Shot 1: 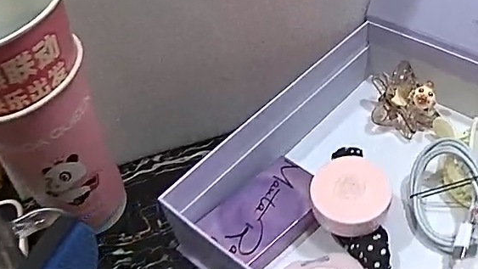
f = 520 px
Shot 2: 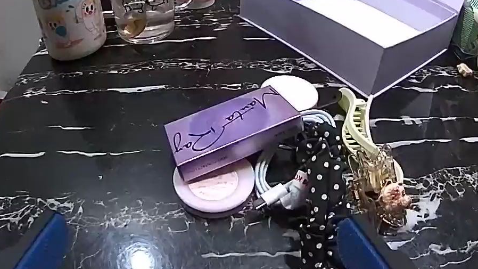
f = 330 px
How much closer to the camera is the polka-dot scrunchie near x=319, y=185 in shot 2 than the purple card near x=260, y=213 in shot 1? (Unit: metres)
0.157
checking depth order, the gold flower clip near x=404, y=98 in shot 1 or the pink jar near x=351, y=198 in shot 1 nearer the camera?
pink jar
